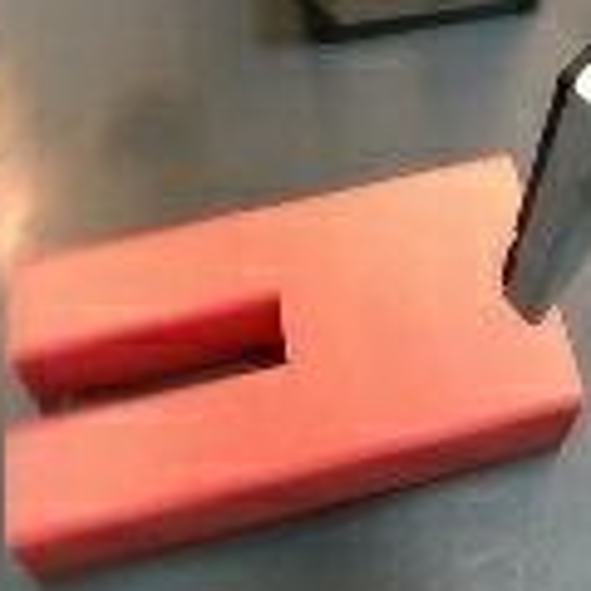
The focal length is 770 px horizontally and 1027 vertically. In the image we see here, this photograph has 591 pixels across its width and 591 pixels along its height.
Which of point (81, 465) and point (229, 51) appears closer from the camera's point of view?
point (81, 465)

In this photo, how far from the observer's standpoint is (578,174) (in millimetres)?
111

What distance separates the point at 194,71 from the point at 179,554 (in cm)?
13.2

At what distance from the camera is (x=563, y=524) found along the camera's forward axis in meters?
0.214

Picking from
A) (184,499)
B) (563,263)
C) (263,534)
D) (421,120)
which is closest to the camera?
(563,263)

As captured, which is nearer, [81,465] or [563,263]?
[563,263]

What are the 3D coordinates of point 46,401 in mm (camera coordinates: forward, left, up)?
(232, 74, -23)

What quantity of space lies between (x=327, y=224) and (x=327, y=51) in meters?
0.078

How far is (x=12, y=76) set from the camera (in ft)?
0.926

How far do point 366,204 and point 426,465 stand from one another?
0.192ft

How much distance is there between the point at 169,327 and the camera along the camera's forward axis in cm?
21.7

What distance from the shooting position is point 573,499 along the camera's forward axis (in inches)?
8.52

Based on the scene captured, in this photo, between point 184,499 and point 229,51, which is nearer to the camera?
point 184,499

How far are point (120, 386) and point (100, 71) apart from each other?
9.7 centimetres

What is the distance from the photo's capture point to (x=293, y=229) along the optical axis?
22.4 centimetres

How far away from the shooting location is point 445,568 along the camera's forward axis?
0.691ft

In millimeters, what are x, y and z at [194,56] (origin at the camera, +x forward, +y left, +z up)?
(283, 37, 67)

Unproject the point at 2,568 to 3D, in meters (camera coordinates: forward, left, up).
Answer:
(0.215, 0.080, -0.056)

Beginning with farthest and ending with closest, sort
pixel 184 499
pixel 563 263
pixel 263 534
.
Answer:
pixel 263 534 → pixel 184 499 → pixel 563 263

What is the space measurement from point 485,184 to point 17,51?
0.177 m

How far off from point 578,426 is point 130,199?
15.2cm

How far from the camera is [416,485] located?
8.63 inches

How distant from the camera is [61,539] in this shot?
0.195 m
